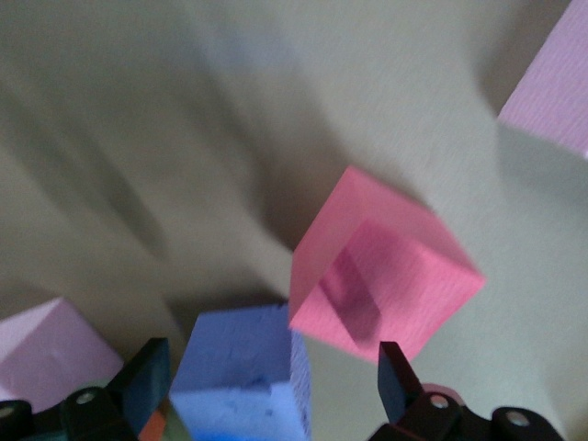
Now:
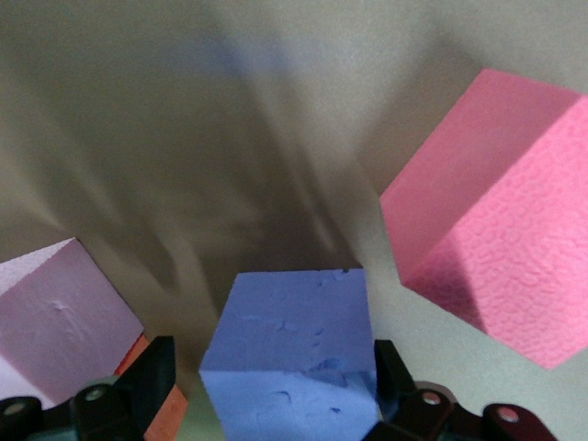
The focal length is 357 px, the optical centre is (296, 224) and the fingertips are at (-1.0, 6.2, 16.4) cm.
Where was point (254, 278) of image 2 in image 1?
[211, 318]
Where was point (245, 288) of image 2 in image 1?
[204, 326]
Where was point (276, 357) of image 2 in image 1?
[225, 378]
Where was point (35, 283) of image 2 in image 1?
[34, 336]
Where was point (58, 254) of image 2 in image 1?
[51, 313]
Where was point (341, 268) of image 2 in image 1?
[276, 303]
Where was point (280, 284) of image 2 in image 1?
[230, 321]
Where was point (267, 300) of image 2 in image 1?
[220, 335]
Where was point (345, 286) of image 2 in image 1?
[276, 319]
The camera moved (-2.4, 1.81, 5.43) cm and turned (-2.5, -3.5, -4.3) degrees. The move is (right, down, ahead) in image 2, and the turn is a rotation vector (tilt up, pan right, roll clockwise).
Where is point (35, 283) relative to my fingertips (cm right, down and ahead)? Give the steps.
Same point in image 1: (34, 336)
Lens distortion: small
Without the rotation = (34, 336) rotated by (2.5, 3.5, 4.3) degrees = (62, 297)
Disparity in x = 62 - 35 = 27 px
Pixels from centre = 62 - 296 = -234 px
Depth = (focal length * move right - pixels from centre * move ahead) / disparity = (357 * (-2.4) - (-234) * 5.43) / 27 = (-856.8 - (-1270.62)) / 27 = 413.82 / 27 = 15.3 cm
Right of the camera = (x - centre x) * depth / focal length = (35 - 296) * 15.3 / 357 = -11.2 cm
Down from the camera = (y - centre y) * depth / focal length = (283 - 224) * 15.3 / 357 = 2.5 cm
Offset = (right, down, depth) - fingertips = (-11.2, 2.5, 15.3) - (-1.0, 6.2, 16.4) = (-10.2, -3.7, -1.1) cm
Between the fingers? no
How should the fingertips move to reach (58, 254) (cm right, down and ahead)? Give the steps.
Same point in image 1: (51, 313)
Lens distortion: small
Without the rotation = (51, 313) rotated by (2.5, 3.5, 4.3) degrees = (79, 277)
Disparity in y = 277 - 254 = 23 px
Pixels from centre = 277 - 224 = 53 px
Depth = (focal length * move down - pixels from centre * move ahead) / disparity = (357 * 1.81 - 53 * 5.43) / 23 = (646.17 - 287.79) / 23 = 358.38 / 23 = 15.6 cm
Right of the camera = (x - centre x) * depth / focal length = (58 - 296) * 15.6 / 357 = -10.4 cm
Down from the camera = (y - centre y) * depth / focal length = (254 - 224) * 15.6 / 357 = 1.3 cm
Offset = (right, down, depth) - fingertips = (-10.4, 1.3, 15.6) - (-1.0, 6.2, 16.4) = (-9.4, -4.9, -0.8) cm
Between the fingers? no
